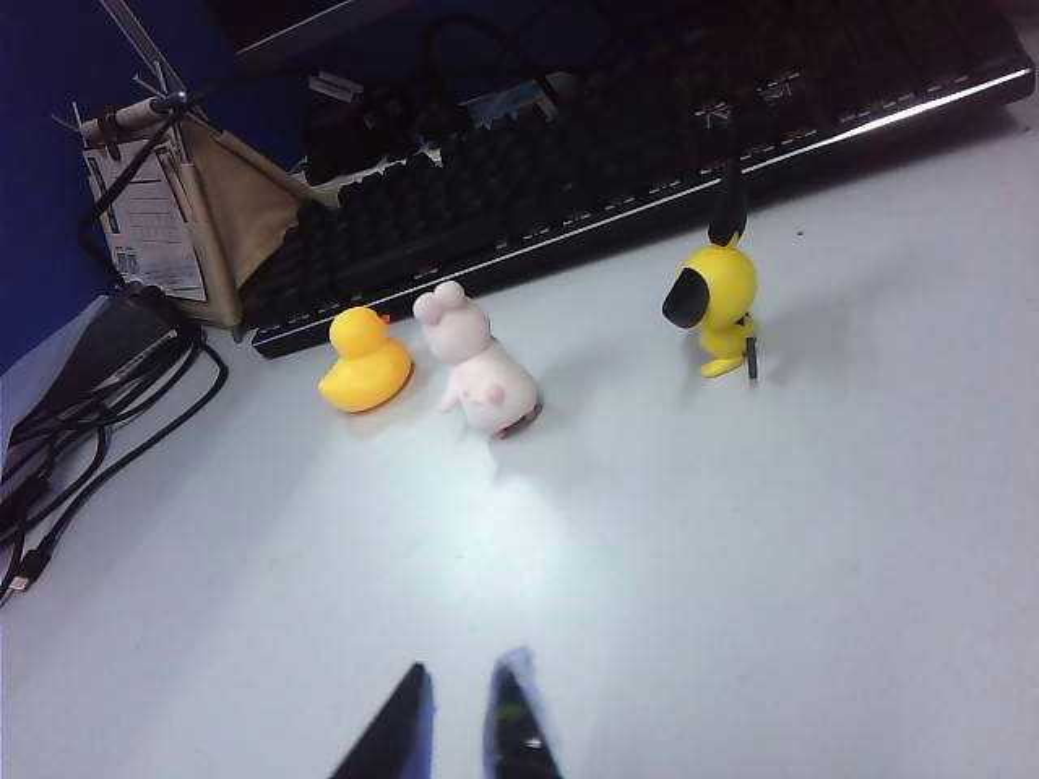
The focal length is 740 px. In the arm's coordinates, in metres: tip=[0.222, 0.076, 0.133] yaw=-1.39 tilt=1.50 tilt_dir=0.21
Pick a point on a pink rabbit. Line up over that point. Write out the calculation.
Pink rabbit: at (478, 378)
Where the gripper would land: below the image
Error right in the image ~ -0.054 m
Error up in the image ~ 0.196 m
Image right, in the arm's axes = (cos(yaw), sin(yaw)) = (cos(-1.39), sin(-1.39)) = (0.180, -0.984)
Image up, in the arm's axes = (-sin(yaw), cos(yaw)) = (0.984, 0.180)
Move = error right * image right + error up * image up = -0.054 * (0.180, -0.984) + 0.196 * (0.984, 0.180) = (0.183, 0.088) m
New position = tip + move = (0.222, 0.076) + (0.183, 0.088) = (0.405, 0.164) m
Distance to move = sqrt(0.183**2 + 0.088**2) = 0.203 m
Lined up to begin with (within 0.02 m)? 0.203 >= 0.02, so no
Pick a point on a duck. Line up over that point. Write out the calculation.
Duck: at (362, 359)
Where the gripper would land: below the image
Error right in the image ~ -0.125 m
Error up in the image ~ 0.256 m
Image right, in the arm's axes = (cos(yaw), sin(yaw)) = (cos(-1.39), sin(-1.39)) = (0.180, -0.984)
Image up, in the arm's axes = (-sin(yaw), cos(yaw)) = (0.984, 0.180)
Move = error right * image right + error up * image up = -0.125 * (0.180, -0.984) + 0.256 * (0.984, 0.180) = (0.229, 0.169) m
New position = tip + move = (0.222, 0.076) + (0.229, 0.169) = (0.451, 0.245) m
Distance to move = sqrt(0.229**2 + 0.169**2) = 0.285 m
Lined up to begin with (within 0.02 m)? 0.285 >= 0.02, so no
